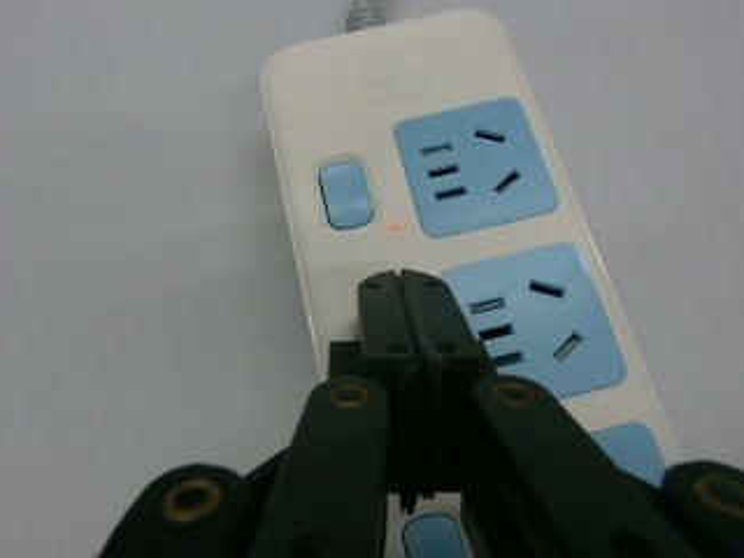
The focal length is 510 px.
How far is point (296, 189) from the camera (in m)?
0.127
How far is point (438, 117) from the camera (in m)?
0.130
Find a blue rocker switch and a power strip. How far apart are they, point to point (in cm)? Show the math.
Blue rocker switch: at (349, 210), depth ~ 12.4 cm
Power strip: at (424, 180), depth ~ 12.4 cm
Gap in the image plane ~ 2.0 cm
Depth gap = 12.4 - 12.4 = 0.0 cm
Total distance = sqrt(gap in the image plane**2 + depth gap**2) = sqrt(2.0**2 + 0.0**2) = 2.0 cm
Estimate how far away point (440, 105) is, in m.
0.131
